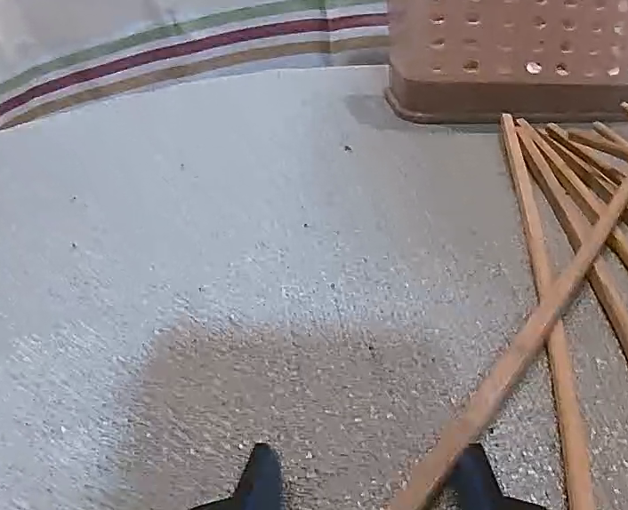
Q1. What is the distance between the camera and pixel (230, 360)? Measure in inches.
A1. 6.5

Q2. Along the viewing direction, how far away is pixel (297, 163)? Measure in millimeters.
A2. 268

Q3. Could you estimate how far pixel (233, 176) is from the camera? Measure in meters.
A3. 0.265

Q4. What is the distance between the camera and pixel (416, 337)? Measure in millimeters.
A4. 165

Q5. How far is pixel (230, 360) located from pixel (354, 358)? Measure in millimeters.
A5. 38

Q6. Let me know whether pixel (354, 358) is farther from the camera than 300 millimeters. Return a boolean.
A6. False

